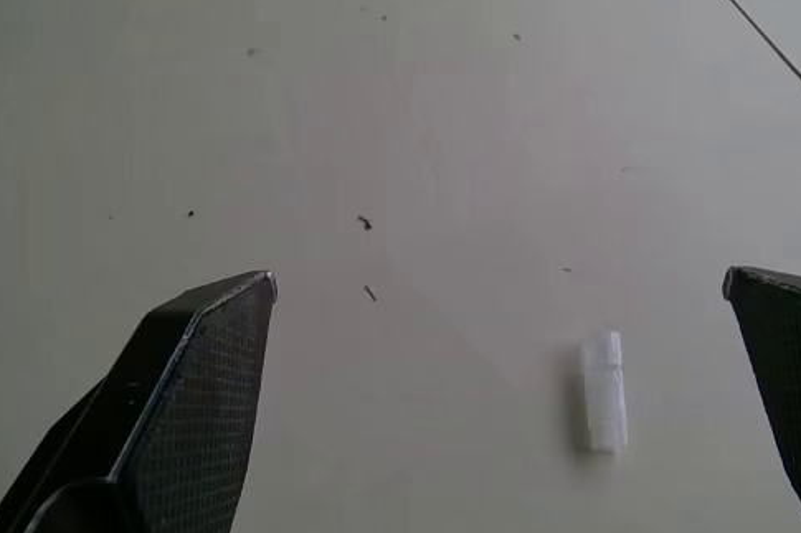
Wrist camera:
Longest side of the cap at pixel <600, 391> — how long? The estimated length of the cap at pixel <600, 391> is 3.2 centimeters.
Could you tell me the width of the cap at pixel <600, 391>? A grasp on the cap at pixel <600, 391> requires a jaw opening of about 1.0 centimeters.
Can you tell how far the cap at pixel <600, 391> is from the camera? From the lens, the cap at pixel <600, 391> is about 17.3 centimeters away.
